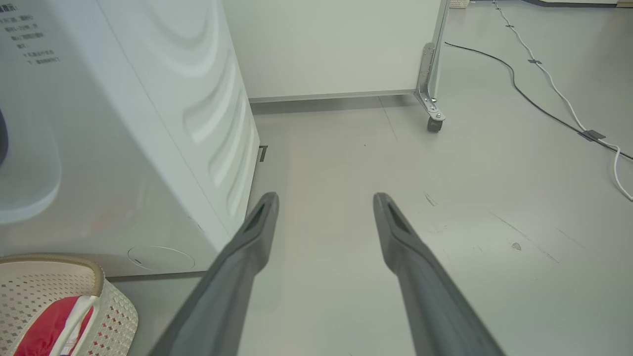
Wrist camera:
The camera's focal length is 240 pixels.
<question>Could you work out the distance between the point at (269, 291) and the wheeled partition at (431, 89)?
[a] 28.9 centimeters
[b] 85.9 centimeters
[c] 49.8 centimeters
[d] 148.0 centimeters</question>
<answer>[b]</answer>
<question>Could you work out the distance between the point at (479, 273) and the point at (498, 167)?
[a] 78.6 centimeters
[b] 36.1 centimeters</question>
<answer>[b]</answer>
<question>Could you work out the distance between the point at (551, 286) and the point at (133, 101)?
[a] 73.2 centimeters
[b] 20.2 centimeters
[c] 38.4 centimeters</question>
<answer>[a]</answer>
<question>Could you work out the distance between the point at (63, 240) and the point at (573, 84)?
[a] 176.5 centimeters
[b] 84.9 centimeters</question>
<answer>[a]</answer>
